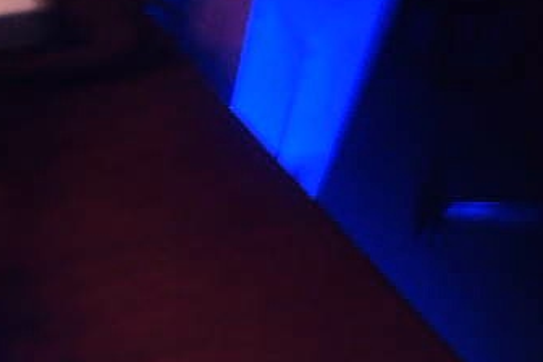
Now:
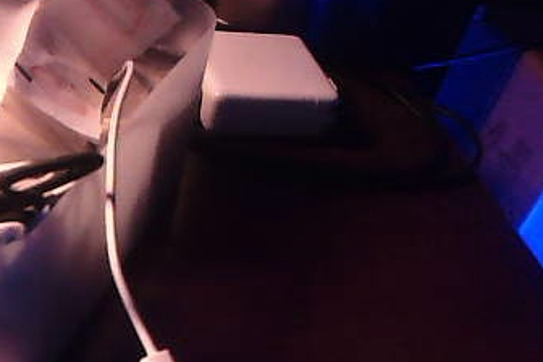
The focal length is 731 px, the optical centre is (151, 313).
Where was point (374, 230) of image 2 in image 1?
[93, 117]
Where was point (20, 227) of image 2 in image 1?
out of view
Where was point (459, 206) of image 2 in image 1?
[165, 79]
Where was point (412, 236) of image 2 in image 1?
[127, 115]
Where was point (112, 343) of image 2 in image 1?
out of view
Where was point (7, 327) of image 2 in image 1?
out of view
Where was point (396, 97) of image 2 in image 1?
out of view
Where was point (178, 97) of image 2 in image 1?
out of view
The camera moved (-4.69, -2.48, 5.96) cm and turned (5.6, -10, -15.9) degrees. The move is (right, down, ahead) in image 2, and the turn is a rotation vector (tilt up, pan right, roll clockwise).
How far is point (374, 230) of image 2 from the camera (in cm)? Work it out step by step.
Same point in image 1: (93, 117)
Lens distortion: small
Corrected for the turn = (93, 117) rotated by (-5.6, 10, 15.9) degrees = (265, 199)
Parallax in x = 265 − 374 = -109 px
Pixels from centre = 265 − 151 = 114 px
Depth = (focal length × move right − pixels from centre × move ahead) / parallax = (731 × (-4.69) − 114 × 5.96) / (-109) = (-3428.39 − 679.44) / (-109) = -4107.83 / (-109) = 37.7 cm
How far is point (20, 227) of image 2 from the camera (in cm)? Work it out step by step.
Same point in image 1: out of view, so can't triangulate
Depth ≈ 21.0 cm
